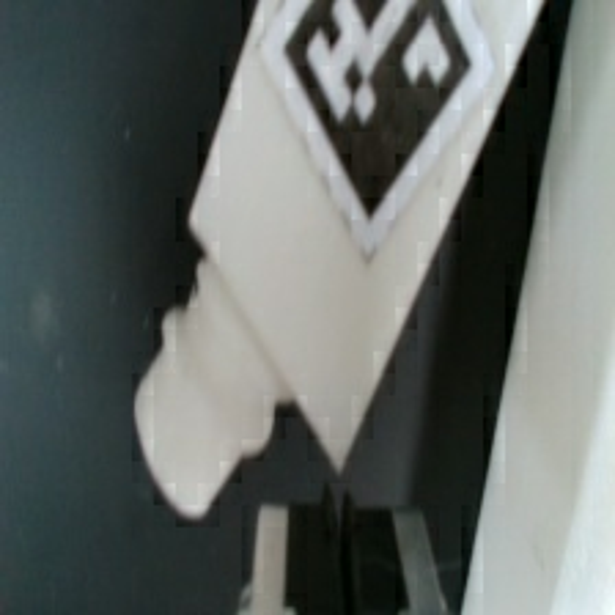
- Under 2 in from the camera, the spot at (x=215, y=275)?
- No
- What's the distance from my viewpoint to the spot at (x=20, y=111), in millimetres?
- 94 mm
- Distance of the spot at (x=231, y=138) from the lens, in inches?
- 2.7 in
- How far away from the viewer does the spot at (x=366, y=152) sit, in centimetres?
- 6.9 cm
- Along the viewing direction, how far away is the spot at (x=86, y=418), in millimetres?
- 108 mm
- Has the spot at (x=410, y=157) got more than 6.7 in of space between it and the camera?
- No
